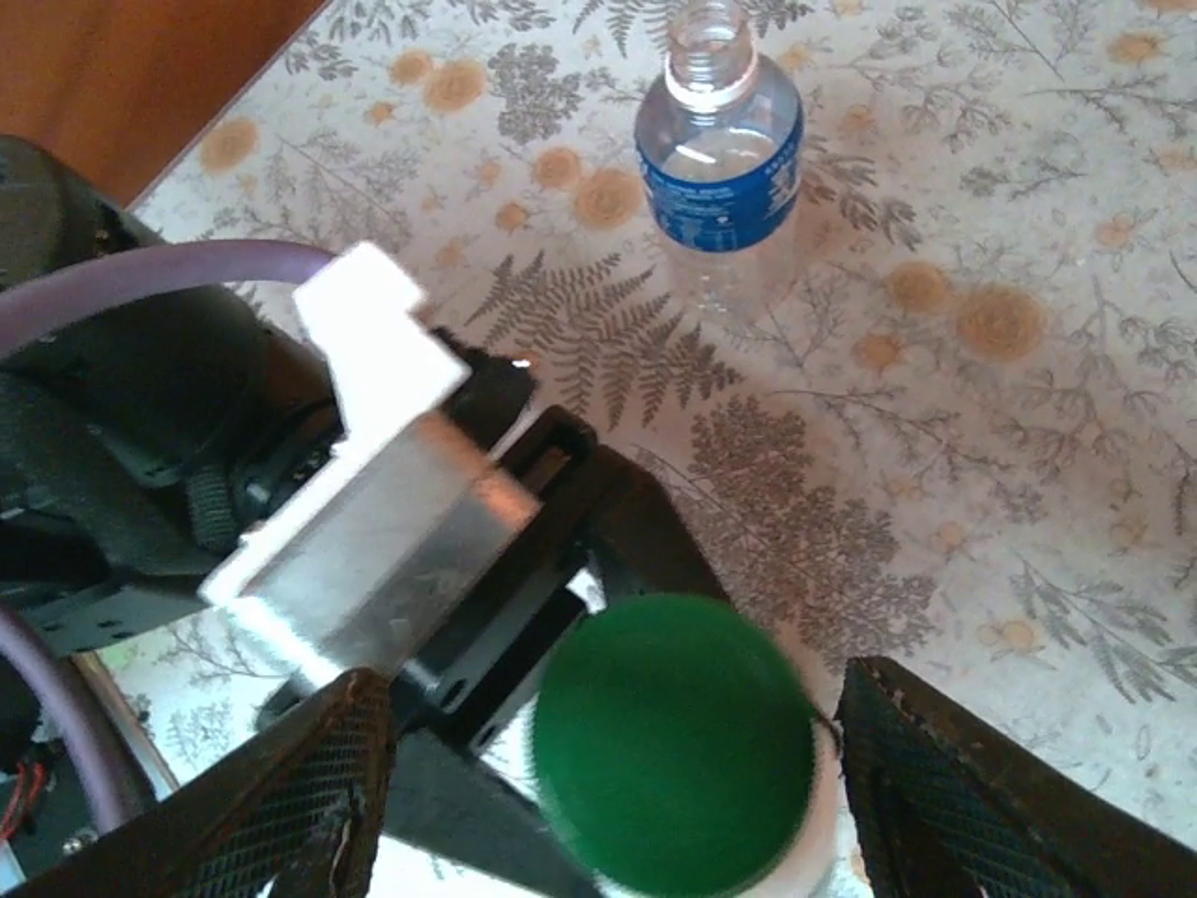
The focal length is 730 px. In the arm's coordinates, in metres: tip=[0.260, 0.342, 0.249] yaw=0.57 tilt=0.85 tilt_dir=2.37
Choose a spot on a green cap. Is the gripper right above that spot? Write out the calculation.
Green cap: pixel (670, 749)
Going straight down, the gripper lands at: (618, 699)
Error right in the image ≈ 0.006 m
Error up in the image ≈ -0.007 m
Image right, in the arm's axes = (cos(yaw), sin(yaw)) = (cos(0.57), sin(0.57)) = (0.842, 0.540)
Image up, in the arm's axes = (-sin(yaw), cos(yaw)) = (-0.540, 0.842)
Move = error right × image right + error up × image up = 0.006 × (0.842, 0.540) + (-0.007) × (-0.540, 0.842) = (0.009, -0.003) m
Target = tip + move = (0.260, 0.342) + (0.009, -0.003) = (0.269, 0.339) m
Distance to move = √(0.009² + (-0.003)²) = 0.009 m
Lined up (within 0.02 m)? 0.009 < 0.02, so yes
